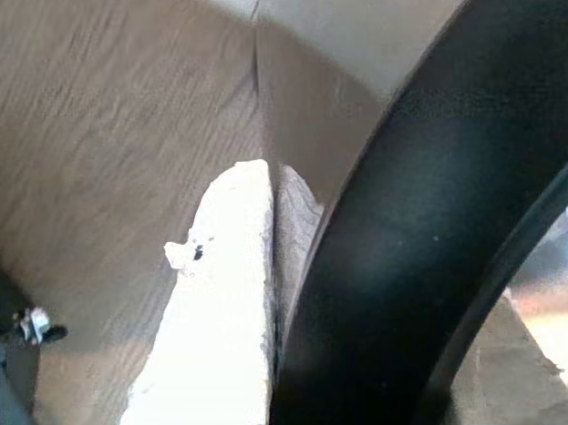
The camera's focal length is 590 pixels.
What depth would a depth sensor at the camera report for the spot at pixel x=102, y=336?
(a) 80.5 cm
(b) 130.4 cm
a
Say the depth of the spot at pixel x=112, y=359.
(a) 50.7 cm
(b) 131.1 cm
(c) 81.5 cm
c
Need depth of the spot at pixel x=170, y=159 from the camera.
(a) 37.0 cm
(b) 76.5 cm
b
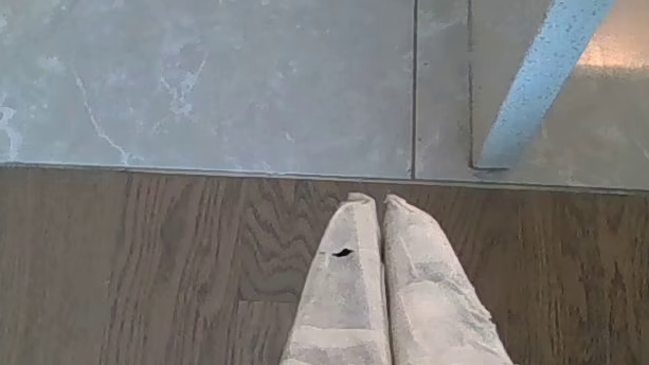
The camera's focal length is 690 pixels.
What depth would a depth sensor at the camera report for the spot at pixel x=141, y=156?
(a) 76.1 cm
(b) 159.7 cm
a
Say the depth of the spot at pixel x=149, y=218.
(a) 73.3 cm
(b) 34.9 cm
a
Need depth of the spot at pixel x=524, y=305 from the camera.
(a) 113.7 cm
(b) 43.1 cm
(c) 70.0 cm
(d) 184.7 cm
c
